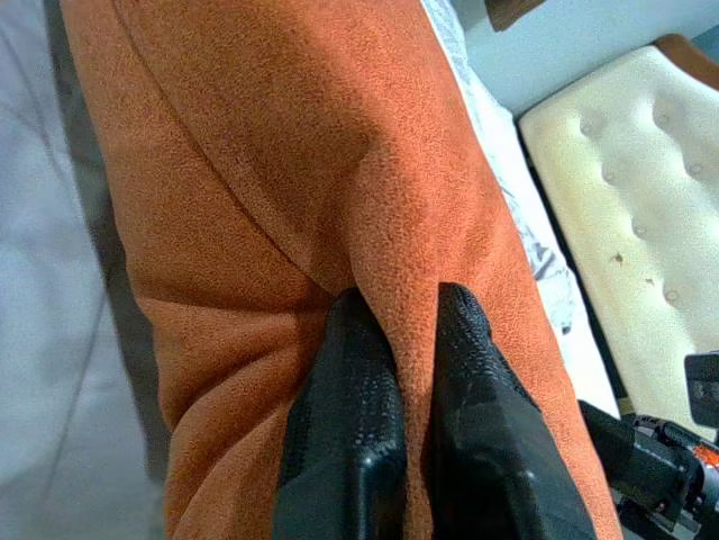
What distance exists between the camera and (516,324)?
0.394ft

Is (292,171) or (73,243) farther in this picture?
(73,243)

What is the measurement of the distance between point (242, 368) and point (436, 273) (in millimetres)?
56

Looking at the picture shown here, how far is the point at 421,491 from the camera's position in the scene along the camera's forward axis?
0.062 m

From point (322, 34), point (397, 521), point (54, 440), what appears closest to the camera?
point (397, 521)

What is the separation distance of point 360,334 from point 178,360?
0.066 m

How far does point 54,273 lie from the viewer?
15.1 cm

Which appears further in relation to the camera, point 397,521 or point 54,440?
point 54,440

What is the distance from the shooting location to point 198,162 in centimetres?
10.8

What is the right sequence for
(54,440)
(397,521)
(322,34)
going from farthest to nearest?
(54,440) → (322,34) → (397,521)

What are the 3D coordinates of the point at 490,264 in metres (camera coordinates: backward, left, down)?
(-0.117, -0.032, -0.002)

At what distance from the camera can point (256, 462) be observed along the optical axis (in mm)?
85

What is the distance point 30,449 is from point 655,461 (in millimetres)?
266

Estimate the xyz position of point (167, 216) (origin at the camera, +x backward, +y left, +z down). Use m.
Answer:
(-0.114, 0.050, -0.014)

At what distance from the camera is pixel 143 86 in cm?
11.5

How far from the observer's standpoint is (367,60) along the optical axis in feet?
0.297

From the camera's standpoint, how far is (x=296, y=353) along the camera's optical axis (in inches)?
3.91

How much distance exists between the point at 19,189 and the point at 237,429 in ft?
0.372

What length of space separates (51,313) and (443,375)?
0.144 metres

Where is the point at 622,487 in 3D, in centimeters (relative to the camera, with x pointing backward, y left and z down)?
(-22.8, -13.0, 10.8)

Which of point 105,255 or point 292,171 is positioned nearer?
point 292,171

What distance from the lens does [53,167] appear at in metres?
0.156

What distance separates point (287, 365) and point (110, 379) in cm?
10.1
